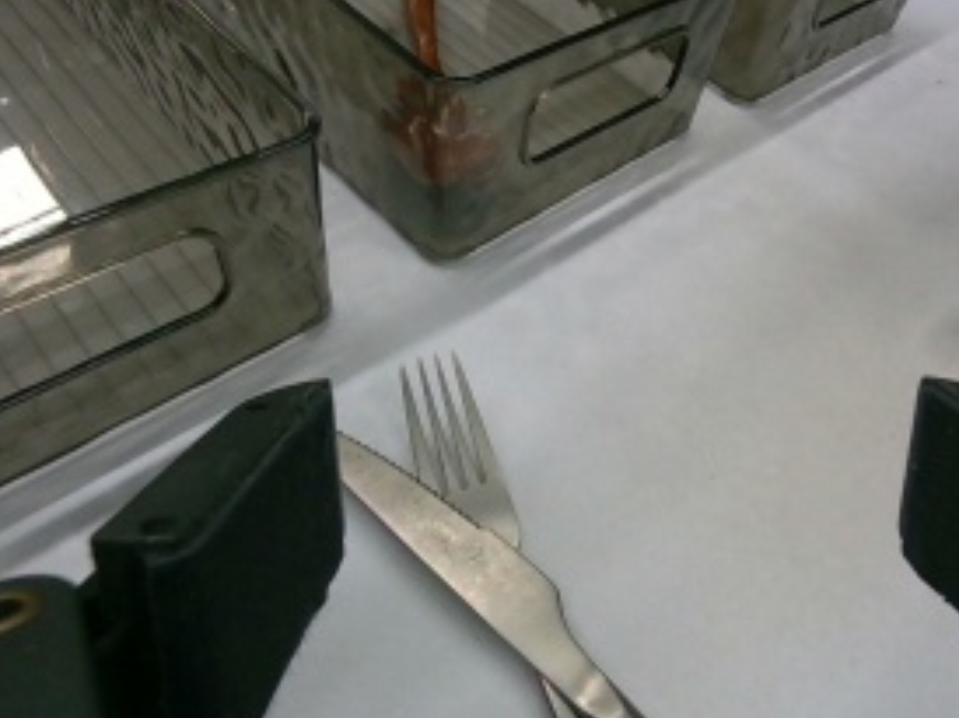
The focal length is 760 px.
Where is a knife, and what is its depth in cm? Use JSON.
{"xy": [477, 565], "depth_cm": 20.8}
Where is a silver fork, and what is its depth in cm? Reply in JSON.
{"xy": [456, 467], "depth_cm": 23.0}
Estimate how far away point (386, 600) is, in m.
0.203
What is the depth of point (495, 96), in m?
0.227
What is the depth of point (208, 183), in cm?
17.9
